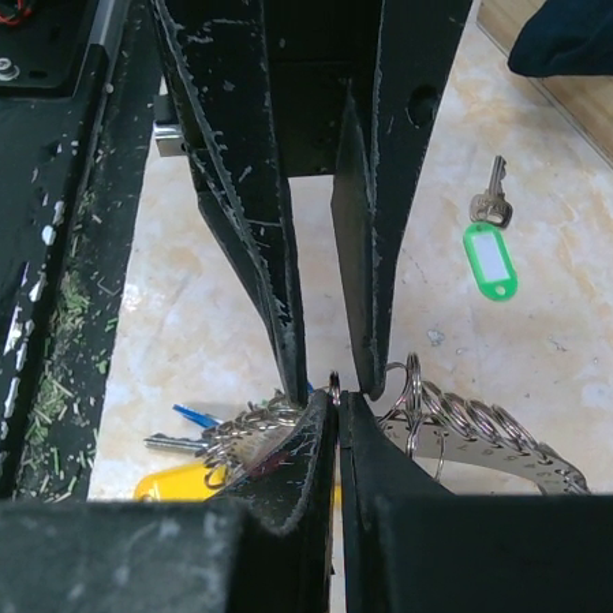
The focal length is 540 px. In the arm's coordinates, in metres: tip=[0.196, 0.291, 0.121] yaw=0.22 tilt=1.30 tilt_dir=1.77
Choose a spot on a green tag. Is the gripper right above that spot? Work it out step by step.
Green tag: pixel (494, 272)
Spot straight below the gripper: (327, 472)
Error right in the image ≈ 0.089 m
Error up in the image ≈ 0.108 m
Image right, in the arm's axes = (cos(yaw), sin(yaw)) = (cos(0.22), sin(0.22)) = (0.976, 0.218)
Image up, in the arm's axes = (-sin(yaw), cos(yaw)) = (-0.218, 0.976)
Move = error right * image right + error up * image up = 0.089 * (0.976, 0.218) + 0.108 * (-0.218, 0.976) = (0.063, 0.125) m
Target = tip + move = (0.196, 0.291) + (0.063, 0.125) = (0.259, 0.416) m
Length of the move = sqrt(0.063^2 + 0.125^2) = 0.140 m
Lined up (within 0.02 m)? 0.140 >= 0.02, so no
